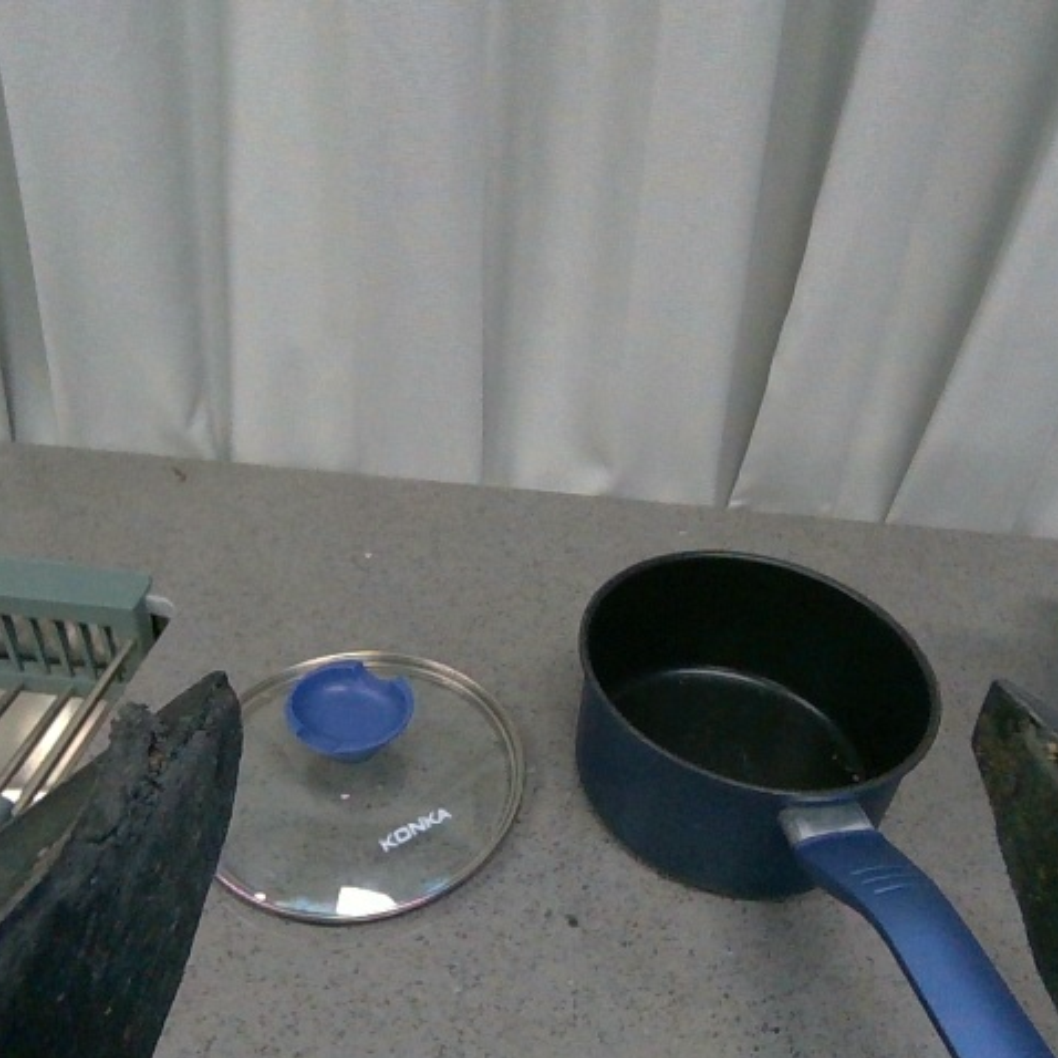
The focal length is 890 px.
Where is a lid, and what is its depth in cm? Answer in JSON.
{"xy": [359, 820], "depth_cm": 43.5}
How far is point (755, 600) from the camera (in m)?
0.50
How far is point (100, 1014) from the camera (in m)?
0.07
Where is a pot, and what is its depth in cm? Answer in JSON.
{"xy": [758, 709], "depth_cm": 51.0}
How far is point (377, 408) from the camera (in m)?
0.68
